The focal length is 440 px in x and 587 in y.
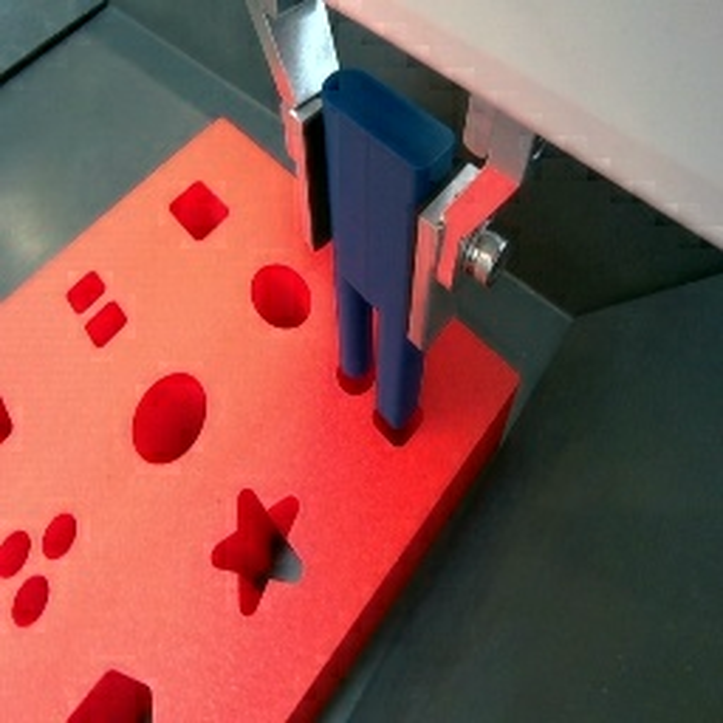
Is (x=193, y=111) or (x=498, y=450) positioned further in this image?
(x=193, y=111)

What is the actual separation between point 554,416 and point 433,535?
7.2 cm

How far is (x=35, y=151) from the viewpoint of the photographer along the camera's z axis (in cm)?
38.7

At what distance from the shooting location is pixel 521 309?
0.264 metres

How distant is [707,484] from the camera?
136 millimetres

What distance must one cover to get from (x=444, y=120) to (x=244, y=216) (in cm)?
12.5

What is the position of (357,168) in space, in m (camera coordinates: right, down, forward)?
(0.001, -0.039, 0.118)

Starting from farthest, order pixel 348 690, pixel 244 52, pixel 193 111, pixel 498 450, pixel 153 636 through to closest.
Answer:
1. pixel 193 111
2. pixel 244 52
3. pixel 498 450
4. pixel 348 690
5. pixel 153 636

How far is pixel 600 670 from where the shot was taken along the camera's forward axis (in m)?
0.125

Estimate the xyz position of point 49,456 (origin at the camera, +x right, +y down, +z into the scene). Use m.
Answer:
(-0.140, 0.033, 0.201)

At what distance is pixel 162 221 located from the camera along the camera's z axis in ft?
0.839

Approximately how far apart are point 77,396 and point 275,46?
167mm

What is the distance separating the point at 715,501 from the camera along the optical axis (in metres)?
0.132

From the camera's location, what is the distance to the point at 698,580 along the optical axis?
0.121 m

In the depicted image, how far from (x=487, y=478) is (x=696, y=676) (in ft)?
0.367

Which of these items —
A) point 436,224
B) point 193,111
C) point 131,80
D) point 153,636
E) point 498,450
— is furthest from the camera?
point 131,80

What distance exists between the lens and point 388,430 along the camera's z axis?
0.610ft

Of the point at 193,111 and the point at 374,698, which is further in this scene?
the point at 193,111

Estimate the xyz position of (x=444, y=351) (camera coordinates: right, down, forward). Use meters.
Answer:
(0.042, -0.003, 0.202)

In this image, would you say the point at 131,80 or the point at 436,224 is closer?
the point at 436,224

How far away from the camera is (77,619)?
0.560ft

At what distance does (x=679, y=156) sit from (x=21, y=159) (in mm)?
480

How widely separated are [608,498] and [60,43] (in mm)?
577
